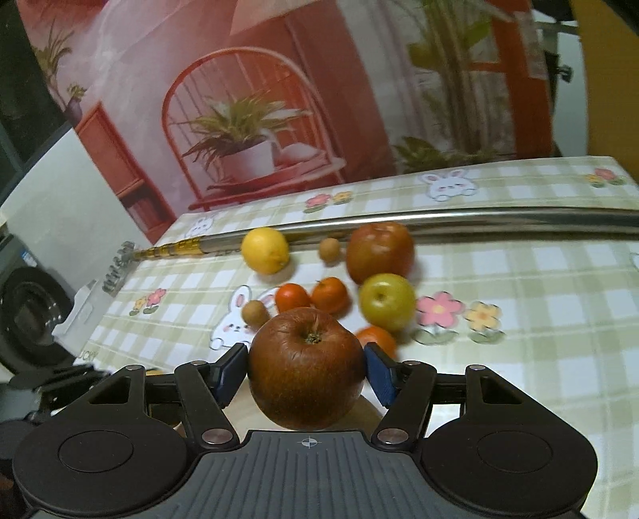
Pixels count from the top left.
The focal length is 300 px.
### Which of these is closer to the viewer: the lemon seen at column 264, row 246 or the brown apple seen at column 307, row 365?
The nearer one is the brown apple.

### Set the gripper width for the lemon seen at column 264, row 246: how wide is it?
I'd put it at 5.7 cm.

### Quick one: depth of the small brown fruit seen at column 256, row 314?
Estimated at 29.7 cm.

